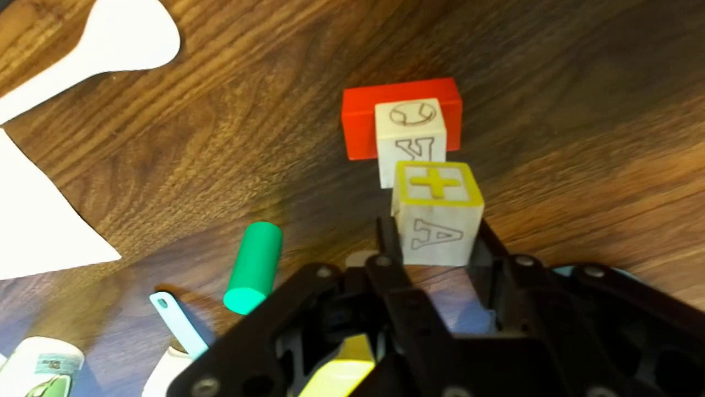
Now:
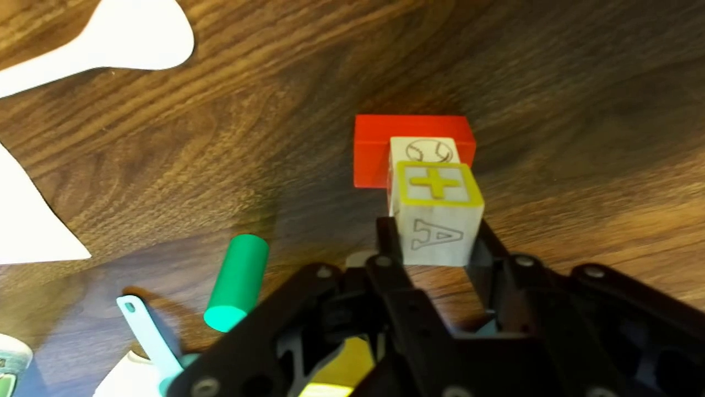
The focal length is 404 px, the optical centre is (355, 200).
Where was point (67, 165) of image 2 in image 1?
[87, 171]
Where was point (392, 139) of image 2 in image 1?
[376, 106]
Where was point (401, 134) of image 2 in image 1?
[385, 101]
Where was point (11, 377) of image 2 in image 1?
[66, 377]
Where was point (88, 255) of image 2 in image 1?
[118, 256]
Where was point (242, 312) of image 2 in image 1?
[262, 296]
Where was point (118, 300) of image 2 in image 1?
[151, 297]
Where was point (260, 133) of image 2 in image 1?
[256, 119]
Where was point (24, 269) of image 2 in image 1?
[65, 276]
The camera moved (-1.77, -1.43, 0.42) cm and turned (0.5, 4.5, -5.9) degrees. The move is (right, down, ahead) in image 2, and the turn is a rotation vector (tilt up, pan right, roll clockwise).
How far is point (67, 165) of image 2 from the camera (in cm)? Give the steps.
Same point in image 1: (87, 171)
Lens distortion: small
Without the rotation = (87, 171) rotated by (-0.5, -4.5, 5.9) degrees = (44, 142)
Parallax in x = 44 - 67 = -23 px
Pixels from centre = 44 - 355 = -311 px
Depth = (focal length * move right - pixels from centre * move ahead) / parallax = (404 * (-1.77) - (-311) * 0.42) / (-23) = (-715.08 - (-130.62)) / (-23) = -584.46 / (-23) = 25.4 cm
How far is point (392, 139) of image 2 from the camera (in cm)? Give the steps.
Same point in image 1: (376, 106)
Lens distortion: small
Without the rotation = (376, 106) rotated by (-0.5, -4.5, 5.9) degrees = (354, 111)
Parallax in x = 354 - 392 = -38 px
Pixels from centre = 354 - 355 = -1 px
Depth = (focal length * move right - pixels from centre * move ahead) / parallax = (404 * (-1.77) - (-1) * 0.42) / (-38) = (-715.08 - (-0.42)) / (-38) = -714.66 / (-38) = 18.8 cm
